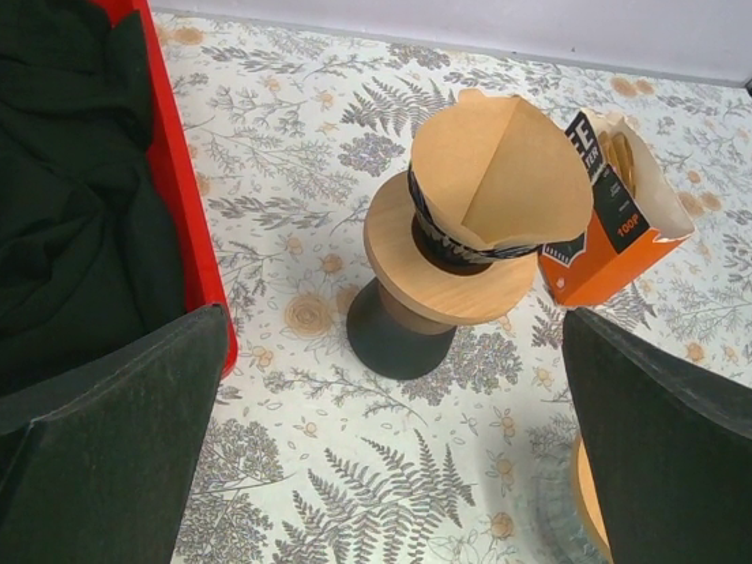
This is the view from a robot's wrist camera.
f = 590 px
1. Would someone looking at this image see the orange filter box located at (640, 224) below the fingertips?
No.
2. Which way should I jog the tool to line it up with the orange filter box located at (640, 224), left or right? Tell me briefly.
Easy: right.
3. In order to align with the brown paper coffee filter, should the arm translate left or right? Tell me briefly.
Confirmed: right.
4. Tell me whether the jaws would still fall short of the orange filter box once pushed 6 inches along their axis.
Yes.
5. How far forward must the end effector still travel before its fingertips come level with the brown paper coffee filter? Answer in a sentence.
That'd be 8 inches.
